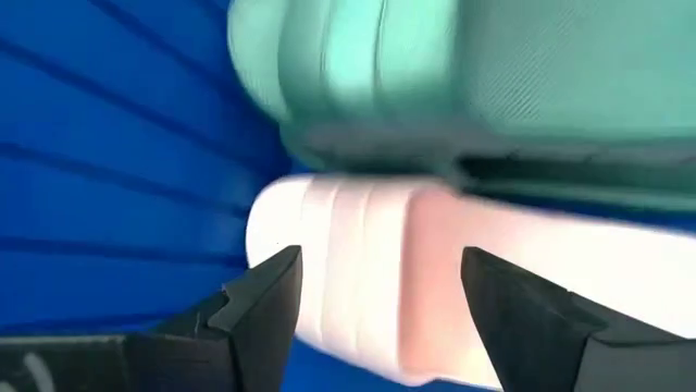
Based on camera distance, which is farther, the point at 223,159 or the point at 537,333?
the point at 223,159

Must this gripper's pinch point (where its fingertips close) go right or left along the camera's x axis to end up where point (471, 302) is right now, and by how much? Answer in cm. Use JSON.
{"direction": "right", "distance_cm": 2.3}

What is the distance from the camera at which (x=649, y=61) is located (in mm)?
99

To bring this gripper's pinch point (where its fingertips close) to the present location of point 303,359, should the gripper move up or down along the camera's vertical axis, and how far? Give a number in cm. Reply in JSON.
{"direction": "down", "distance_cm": 8.4}

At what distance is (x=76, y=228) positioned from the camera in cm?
13.8

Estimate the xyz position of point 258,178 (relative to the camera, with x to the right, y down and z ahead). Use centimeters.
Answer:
(-5.8, -1.3, 22.2)

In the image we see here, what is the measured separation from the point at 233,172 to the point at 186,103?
0.047m

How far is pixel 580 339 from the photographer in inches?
2.30

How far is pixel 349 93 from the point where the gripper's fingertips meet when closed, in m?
0.061

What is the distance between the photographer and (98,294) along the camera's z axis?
150 mm

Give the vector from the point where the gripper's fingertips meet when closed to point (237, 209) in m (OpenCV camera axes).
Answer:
(-0.078, -0.013, 0.102)

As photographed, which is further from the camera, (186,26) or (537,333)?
(186,26)

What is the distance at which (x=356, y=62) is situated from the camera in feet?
0.404

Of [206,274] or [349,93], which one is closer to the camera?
[349,93]

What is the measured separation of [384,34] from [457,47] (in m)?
0.025

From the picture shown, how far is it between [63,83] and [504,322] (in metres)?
0.162

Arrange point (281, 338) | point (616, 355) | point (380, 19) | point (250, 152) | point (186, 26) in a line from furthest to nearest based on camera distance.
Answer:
point (250, 152) → point (186, 26) → point (380, 19) → point (281, 338) → point (616, 355)

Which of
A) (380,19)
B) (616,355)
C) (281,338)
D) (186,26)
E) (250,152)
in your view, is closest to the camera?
(616,355)

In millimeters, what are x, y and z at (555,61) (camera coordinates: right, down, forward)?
(62, -42, 105)

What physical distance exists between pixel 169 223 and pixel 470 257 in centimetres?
14.4

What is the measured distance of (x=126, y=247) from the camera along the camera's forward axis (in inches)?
6.16

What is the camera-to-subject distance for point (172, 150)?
16.7 centimetres

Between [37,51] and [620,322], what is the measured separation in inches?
7.06

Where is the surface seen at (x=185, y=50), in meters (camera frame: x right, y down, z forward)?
(-0.077, -0.069, 0.163)

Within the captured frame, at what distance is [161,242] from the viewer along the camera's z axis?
0.172 meters

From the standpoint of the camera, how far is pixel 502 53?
108mm

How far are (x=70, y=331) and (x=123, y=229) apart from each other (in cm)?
4.5
